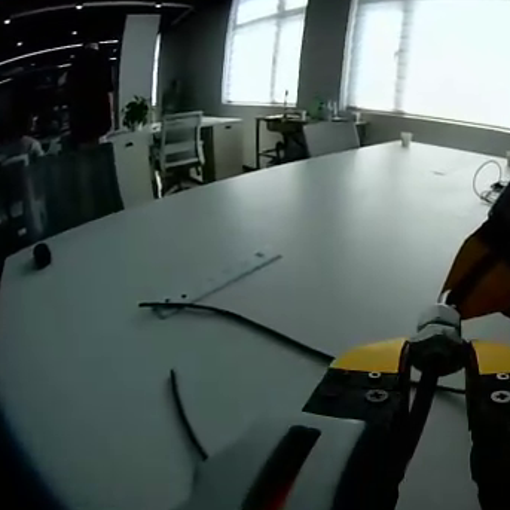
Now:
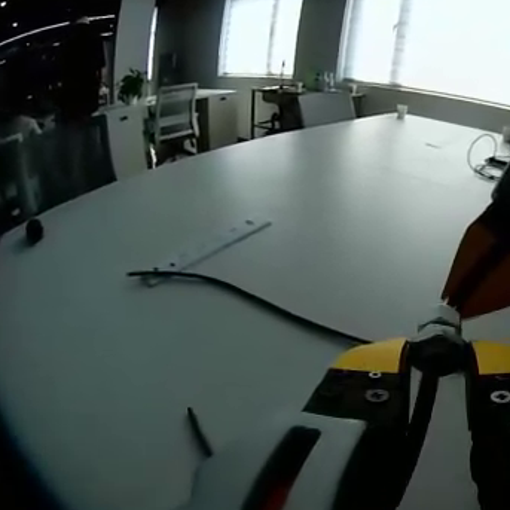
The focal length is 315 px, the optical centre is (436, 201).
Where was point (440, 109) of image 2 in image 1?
[445, 135]
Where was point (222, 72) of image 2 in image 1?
[226, 100]
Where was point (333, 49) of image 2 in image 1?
[336, 77]
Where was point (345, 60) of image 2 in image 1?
[348, 88]
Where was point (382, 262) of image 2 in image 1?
[392, 292]
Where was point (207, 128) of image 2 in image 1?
[212, 156]
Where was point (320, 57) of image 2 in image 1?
[323, 85]
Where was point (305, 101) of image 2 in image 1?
[309, 131]
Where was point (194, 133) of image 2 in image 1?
[199, 161]
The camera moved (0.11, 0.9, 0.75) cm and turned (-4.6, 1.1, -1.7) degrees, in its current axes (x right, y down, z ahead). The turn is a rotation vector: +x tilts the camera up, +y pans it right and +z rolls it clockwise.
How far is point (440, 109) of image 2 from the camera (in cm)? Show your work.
Same point in image 1: (445, 135)
Lens distortion: small
Corrected for the turn = (445, 135) rotated by (4.6, -1.1, 1.7) degrees = (441, 108)
Disparity in x = 441 - 440 = 1 px, too small to triangulate
Depth ≈ 260.5 cm
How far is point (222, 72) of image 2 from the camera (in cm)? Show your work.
Same point in image 1: (226, 100)
Lens distortion: too large to triangulate
Depth ≈ 356.4 cm
